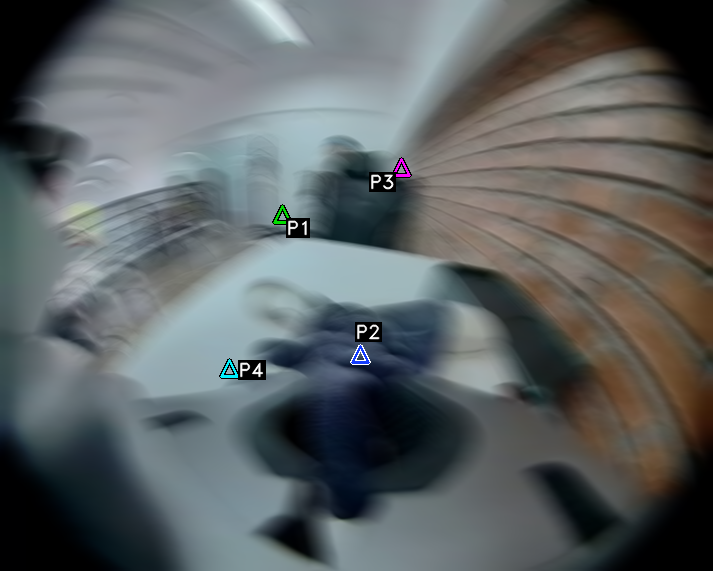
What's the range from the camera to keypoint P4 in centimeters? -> 15.0
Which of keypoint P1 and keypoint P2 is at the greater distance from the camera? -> keypoint P1
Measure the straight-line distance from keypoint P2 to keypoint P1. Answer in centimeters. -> 348.6
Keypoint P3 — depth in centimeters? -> 235.3
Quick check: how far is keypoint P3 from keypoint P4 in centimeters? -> 309.3
